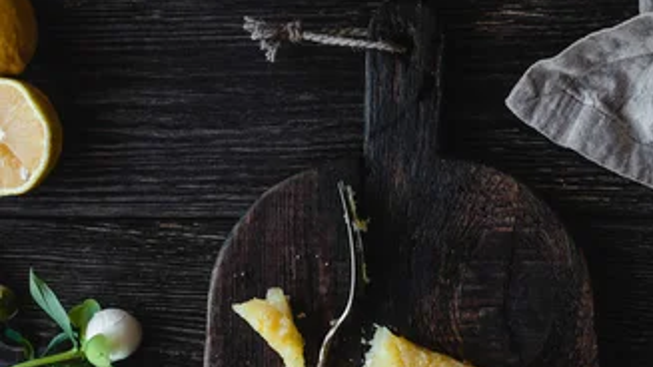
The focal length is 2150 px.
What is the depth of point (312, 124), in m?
1.070
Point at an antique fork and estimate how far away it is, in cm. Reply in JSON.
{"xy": [322, 362], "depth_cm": 103.9}
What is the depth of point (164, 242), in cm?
107.8
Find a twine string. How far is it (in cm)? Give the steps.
Position in the image: (312, 36)
Edge pixels: (244, 28), (406, 46)
Apparent span = sqrt((406 - 244)**2 + (46 - 28)**2) = 163 px
Real span ~ 7.9 cm
Depth = focal length * real span / apparent span = 2150 * 7.9 / 163 = 104.2 cm
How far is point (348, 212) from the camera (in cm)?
104.0
